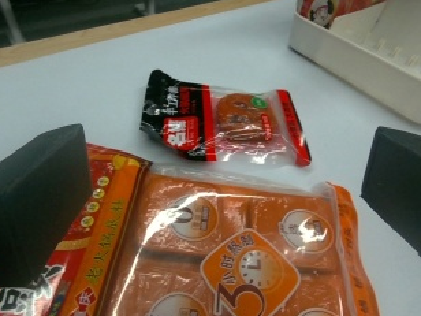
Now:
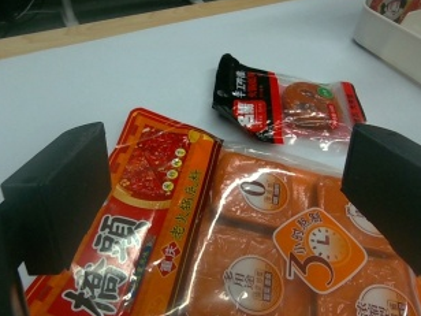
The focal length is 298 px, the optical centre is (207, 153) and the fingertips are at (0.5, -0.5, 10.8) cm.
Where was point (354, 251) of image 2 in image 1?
[287, 272]
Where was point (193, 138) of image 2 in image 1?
[118, 164]
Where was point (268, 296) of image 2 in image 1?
out of view
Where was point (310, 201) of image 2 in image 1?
[243, 222]
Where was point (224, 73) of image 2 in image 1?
[154, 90]
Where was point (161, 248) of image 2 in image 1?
[75, 296]
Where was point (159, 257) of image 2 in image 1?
[72, 307]
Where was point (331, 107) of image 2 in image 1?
[265, 118]
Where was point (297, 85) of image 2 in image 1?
[230, 97]
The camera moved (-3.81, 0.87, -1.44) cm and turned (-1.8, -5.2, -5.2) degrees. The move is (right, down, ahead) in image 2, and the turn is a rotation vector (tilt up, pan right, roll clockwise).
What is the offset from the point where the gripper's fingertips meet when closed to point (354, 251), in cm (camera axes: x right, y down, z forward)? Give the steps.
Match in image 1: (287, 272)
Lens distortion: small
With the camera's turn undone = (287, 272) rotated by (1.8, 5.2, 5.2) degrees = (305, 272)
Disparity in x = 305 - 354 = -49 px
Pixels from centre = 305 - 207 = 98 px
Depth = (focal length * move right - pixels from centre * move ahead) / disparity = (298 * (-3.81) - 98 * (-1.44)) / (-49) = (-1135.38 - (-141.12)) / (-49) = -994.26 / (-49) = 20.3 cm
Right of the camera = (x - centre x) * depth / focal length = (354 - 207) * 20.3 / 298 = 10.0 cm
Down from the camera = (y - centre y) * depth / focal length = (251 - 153) * 20.3 / 298 = 6.7 cm
From the fingertips = (right, down, depth) - fingertips = (10.0, 6.7, 20.3) - (0.5, -0.5, 10.8) = (9.5, 7.2, 9.5) cm
Between the fingers? no
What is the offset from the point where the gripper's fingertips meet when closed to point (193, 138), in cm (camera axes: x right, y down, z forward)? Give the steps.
Match in image 1: (118, 164)
Lens distortion: small
With the camera's turn undone = (118, 164) rotated by (1.8, 5.2, 5.2) degrees = (147, 148)
Disparity in x = 147 - 193 = -46 px
Pixels from centre = 147 - 207 = -60 px
Depth = (focal length * move right - pixels from centre * move ahead) / disparity = (298 * (-3.81) - (-60) * (-1.44)) / (-46) = (-1135.38 - 86.4) / (-46) = -1221.78 / (-46) = 26.6 cm
Right of the camera = (x - centre x) * depth / focal length = (193 - 207) * 26.6 / 298 = -1.2 cm
Down from the camera = (y - centre y) * depth / focal length = (138 - 153) * 26.6 / 298 = -1.3 cm
From the fingertips = (right, down, depth) - fingertips = (-1.2, -1.3, 26.6) - (0.5, -0.5, 10.8) = (-1.7, -0.8, 15.8) cm
Between the fingers? no
